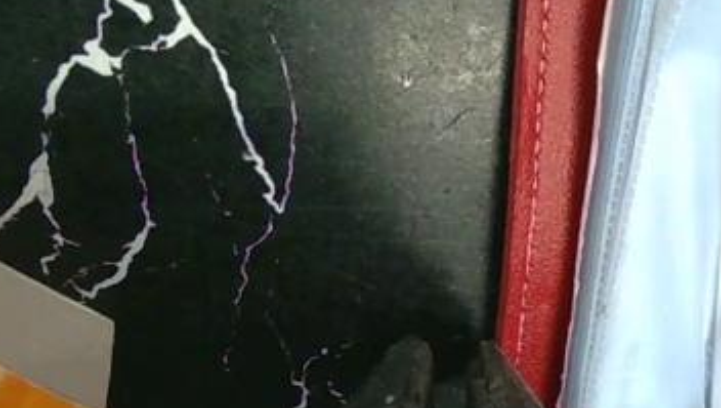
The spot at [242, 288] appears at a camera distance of 0.138 meters.
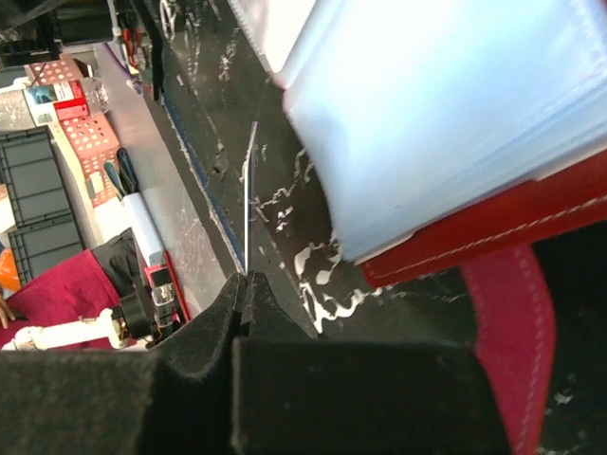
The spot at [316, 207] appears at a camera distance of 0.180 meters.
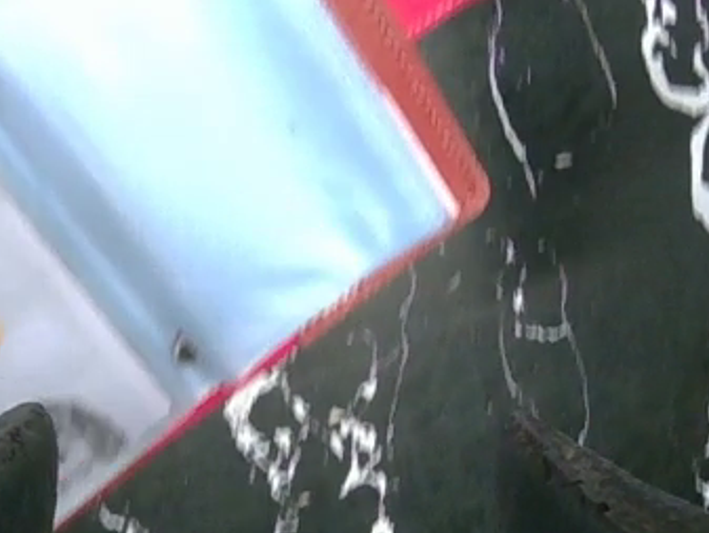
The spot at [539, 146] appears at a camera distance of 0.226 meters.
